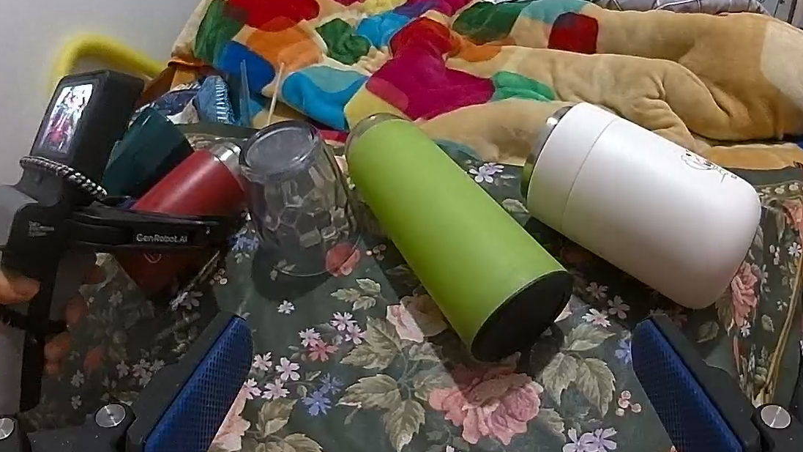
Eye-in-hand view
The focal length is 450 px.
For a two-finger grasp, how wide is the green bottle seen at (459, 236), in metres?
roughly 0.061 metres
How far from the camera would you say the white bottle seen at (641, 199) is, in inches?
Roughly 8.9 inches.
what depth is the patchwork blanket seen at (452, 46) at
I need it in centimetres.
67.5 centimetres, roughly.
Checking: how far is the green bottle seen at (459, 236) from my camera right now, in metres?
I'd say 0.235 metres.
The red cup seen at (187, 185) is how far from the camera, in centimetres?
Its depth is about 28.9 centimetres.
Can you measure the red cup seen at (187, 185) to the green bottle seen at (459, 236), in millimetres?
It's about 199 millimetres.
